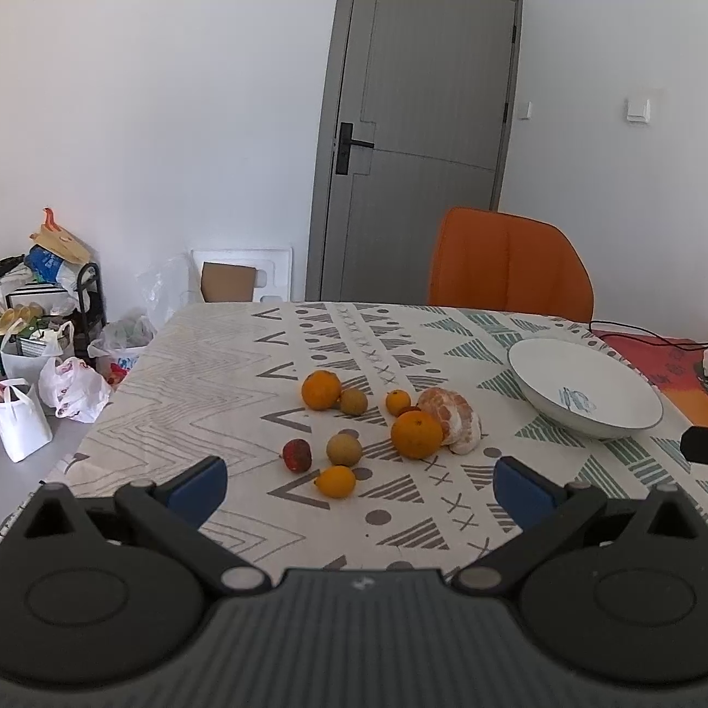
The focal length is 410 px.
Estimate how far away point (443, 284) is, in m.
0.845
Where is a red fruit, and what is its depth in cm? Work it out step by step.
Position in the image: (295, 453)
Endpoints: (293, 439), (300, 472)
Apparent span = sqrt((300 - 293)^2 + (472 - 439)^2) = 34 px
Physical span ≈ 2.6 cm
Distance from the camera = focal length * physical span / apparent span = 410 * 2.6 / 34 = 31.4 cm
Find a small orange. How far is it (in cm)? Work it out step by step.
Position in the image: (322, 386)
Endpoints: (301, 390), (341, 390)
Apparent span = 341 - 301 = 40 px
Physical span ≈ 3.7 cm
Distance from the camera = focal length * physical span / apparent span = 410 * 3.7 / 40 = 37.9 cm
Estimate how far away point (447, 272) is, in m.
0.850
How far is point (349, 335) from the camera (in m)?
0.537
